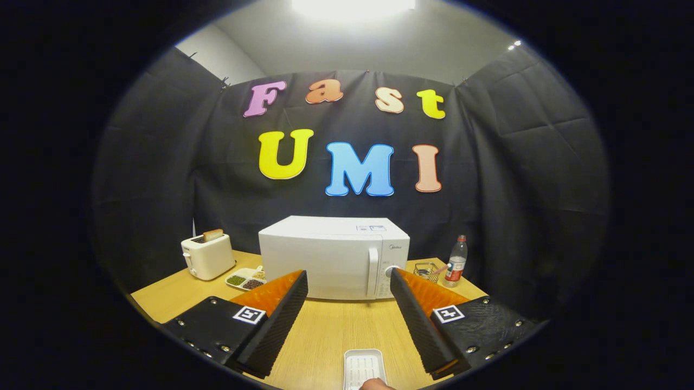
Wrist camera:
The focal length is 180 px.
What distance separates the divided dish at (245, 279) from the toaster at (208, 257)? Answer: roughly 16.7 cm
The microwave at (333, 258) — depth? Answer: It's about 42.2 cm away.
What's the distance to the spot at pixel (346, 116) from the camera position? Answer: The spot at pixel (346, 116) sits about 87.9 cm away.
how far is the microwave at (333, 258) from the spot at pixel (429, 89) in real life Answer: Around 128.6 cm.
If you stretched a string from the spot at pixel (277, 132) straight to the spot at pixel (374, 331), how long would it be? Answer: 107.1 cm
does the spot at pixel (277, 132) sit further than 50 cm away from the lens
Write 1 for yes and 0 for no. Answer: 1
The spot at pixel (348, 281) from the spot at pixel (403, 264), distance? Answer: Around 15.6 cm, point to point.
